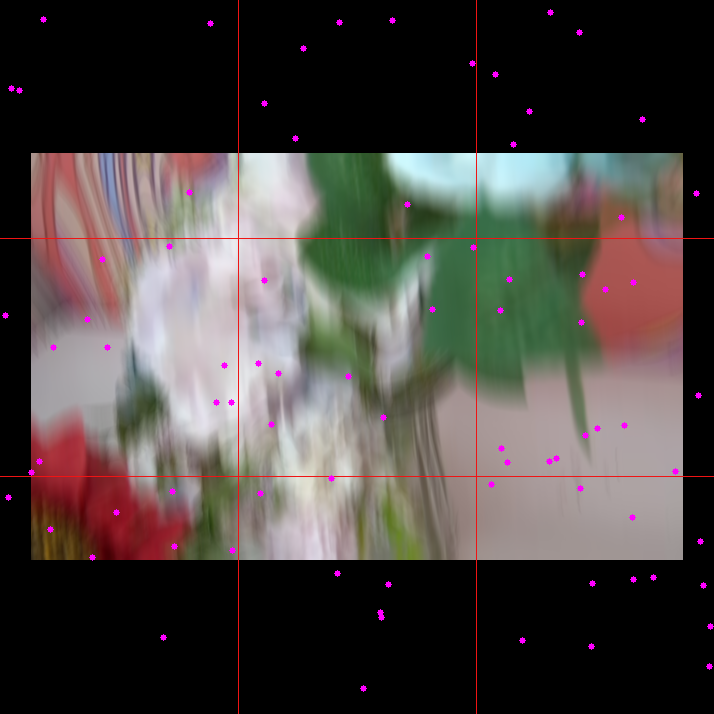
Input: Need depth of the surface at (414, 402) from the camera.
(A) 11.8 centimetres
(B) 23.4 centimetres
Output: B
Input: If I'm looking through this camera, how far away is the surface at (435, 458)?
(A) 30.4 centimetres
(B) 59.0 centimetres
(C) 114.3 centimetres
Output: A
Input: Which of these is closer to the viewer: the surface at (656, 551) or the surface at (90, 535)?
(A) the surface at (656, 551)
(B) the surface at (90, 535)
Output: B
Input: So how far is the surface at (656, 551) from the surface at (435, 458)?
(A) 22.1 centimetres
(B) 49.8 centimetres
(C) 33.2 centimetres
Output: A
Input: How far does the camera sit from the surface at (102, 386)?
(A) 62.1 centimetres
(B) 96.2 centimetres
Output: A
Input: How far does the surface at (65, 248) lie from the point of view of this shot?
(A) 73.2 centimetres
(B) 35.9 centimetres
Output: A
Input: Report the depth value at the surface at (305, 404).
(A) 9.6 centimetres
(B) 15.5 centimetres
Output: B
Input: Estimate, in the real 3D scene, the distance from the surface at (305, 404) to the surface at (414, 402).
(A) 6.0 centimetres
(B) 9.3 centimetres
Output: B
